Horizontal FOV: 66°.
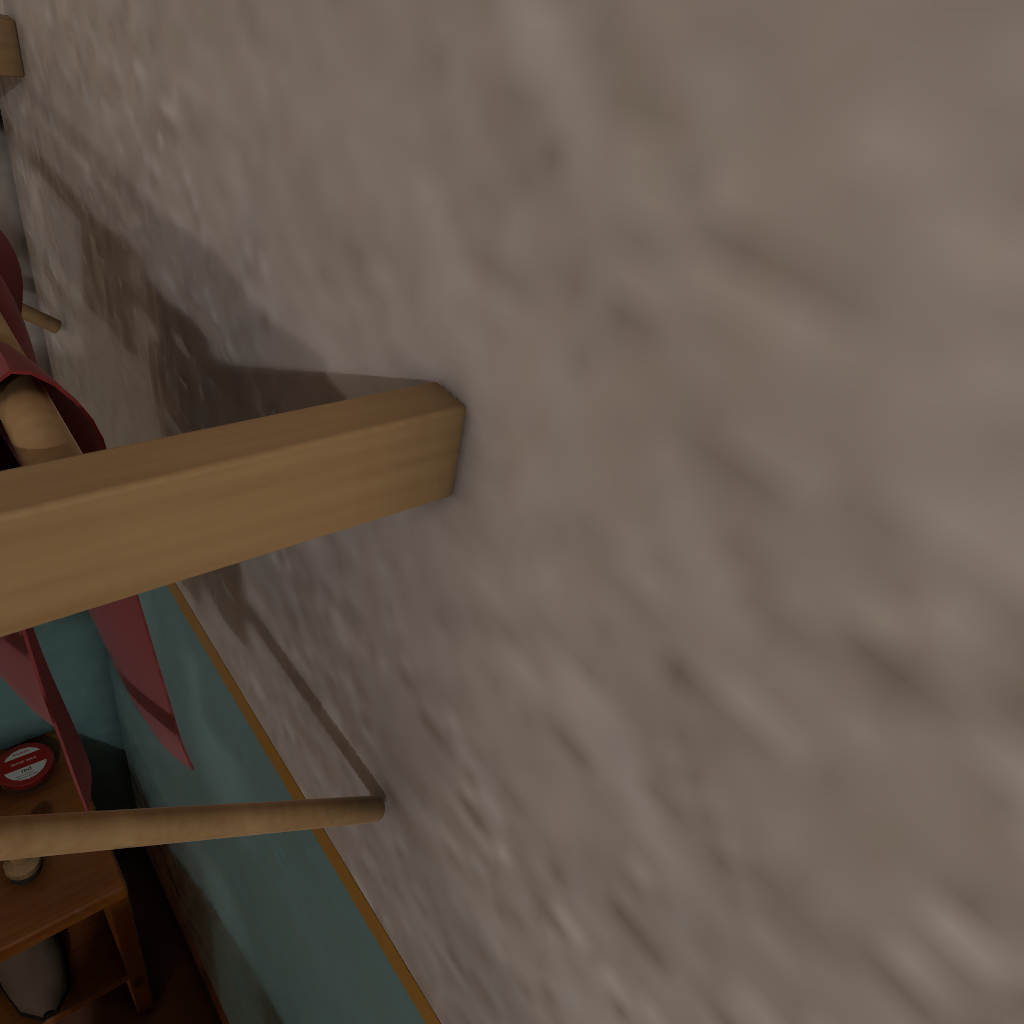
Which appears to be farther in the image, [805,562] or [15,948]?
[15,948]

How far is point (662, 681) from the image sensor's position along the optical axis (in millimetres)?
230

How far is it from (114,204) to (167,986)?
4.407ft

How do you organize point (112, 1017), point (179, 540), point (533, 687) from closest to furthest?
point (179, 540), point (533, 687), point (112, 1017)

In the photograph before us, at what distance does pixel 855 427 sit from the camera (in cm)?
16.3

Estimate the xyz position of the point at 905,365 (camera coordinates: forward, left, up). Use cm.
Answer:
(15.2, -7.6, 2.8)

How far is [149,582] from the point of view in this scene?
227 millimetres

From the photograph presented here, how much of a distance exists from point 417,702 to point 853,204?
0.935 feet

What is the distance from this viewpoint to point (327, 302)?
32.9cm

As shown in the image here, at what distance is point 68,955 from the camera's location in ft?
3.966

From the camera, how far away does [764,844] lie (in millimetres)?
216

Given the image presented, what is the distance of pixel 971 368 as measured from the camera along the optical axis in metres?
0.143

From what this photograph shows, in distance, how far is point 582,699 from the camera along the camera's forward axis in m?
0.264

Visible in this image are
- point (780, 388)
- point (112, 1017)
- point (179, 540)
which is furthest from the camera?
point (112, 1017)

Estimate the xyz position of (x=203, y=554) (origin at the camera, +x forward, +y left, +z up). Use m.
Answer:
(0.234, 0.092, -0.013)

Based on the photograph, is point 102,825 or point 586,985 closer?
point 102,825

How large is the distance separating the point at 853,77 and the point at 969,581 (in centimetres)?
9.8

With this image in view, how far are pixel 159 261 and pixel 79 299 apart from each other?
0.259m

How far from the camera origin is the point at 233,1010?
1.157 meters

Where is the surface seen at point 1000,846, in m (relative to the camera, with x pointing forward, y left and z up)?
(0.163, -0.102, -0.070)

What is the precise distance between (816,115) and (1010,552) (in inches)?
3.60

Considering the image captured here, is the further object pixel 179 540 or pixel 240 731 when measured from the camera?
pixel 240 731

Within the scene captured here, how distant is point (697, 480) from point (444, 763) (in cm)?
22.0
